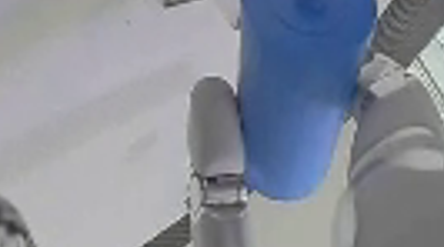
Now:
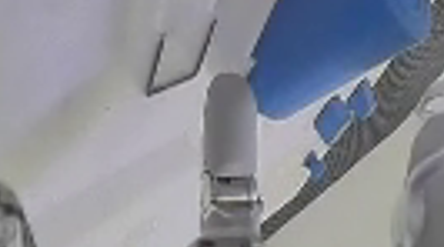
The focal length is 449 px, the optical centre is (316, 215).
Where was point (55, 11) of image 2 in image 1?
out of view
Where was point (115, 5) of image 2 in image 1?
out of view
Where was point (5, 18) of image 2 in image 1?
out of view
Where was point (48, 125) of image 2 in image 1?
[82, 24]
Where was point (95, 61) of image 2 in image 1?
out of view
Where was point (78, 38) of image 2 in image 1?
out of view
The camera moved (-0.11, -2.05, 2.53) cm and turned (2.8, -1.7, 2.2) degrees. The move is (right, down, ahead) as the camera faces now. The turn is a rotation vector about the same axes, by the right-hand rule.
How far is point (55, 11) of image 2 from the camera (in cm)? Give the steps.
Same point in image 1: out of view, so can't triangulate
Depth by eye ≈ 8.4 cm
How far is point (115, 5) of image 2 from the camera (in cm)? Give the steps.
Same point in image 1: out of view, so can't triangulate
Depth by eye ≈ 9.7 cm
